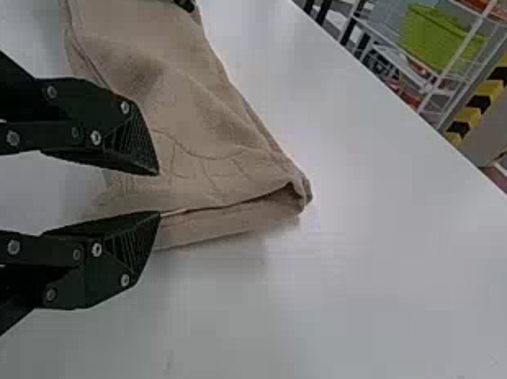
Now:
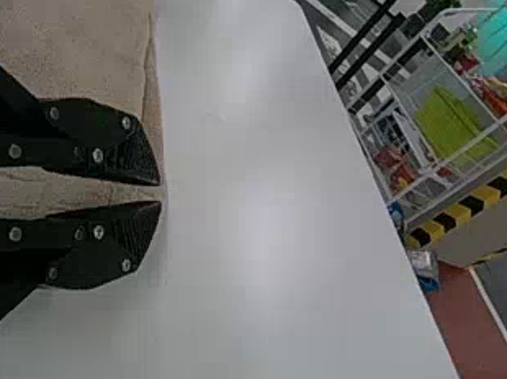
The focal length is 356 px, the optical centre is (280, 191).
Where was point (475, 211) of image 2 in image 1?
[483, 108]
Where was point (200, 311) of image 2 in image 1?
[367, 241]
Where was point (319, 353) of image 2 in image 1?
[452, 246]
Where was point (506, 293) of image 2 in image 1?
out of view
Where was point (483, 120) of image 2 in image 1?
[464, 19]
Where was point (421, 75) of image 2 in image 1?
[386, 1]
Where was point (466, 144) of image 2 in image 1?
[458, 49]
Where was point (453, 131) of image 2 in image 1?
[441, 41]
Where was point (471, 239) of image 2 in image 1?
[488, 136]
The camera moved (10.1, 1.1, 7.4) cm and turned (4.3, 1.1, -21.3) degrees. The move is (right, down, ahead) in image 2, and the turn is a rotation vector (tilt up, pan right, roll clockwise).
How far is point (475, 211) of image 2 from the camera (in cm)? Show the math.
In image 1: (483, 108)
Lens distortion: small
Without the rotation = (483, 108) rotated by (-4.3, -1.1, 21.3) degrees = (484, 212)
Shift in x = 484 - 475 = 9 px, too small to triangulate
Depth by eye ≈ 211.7 cm
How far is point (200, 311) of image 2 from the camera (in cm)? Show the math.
In image 1: (367, 241)
Lens distortion: small
Without the rotation = (367, 241) rotated by (-4.3, -1.1, 21.3) degrees = (332, 295)
Shift in x = 332 - 200 = 132 px
Pixels from centre = 332 - 280 = 52 px
Depth = (focal length × move right - pixels from centre × move ahead) / shift = (356 × 10.1 - 52 × 7.4) / 132 = (3595.6 - 384.8) / 132 = 3210.8 / 132 = 24.3 cm
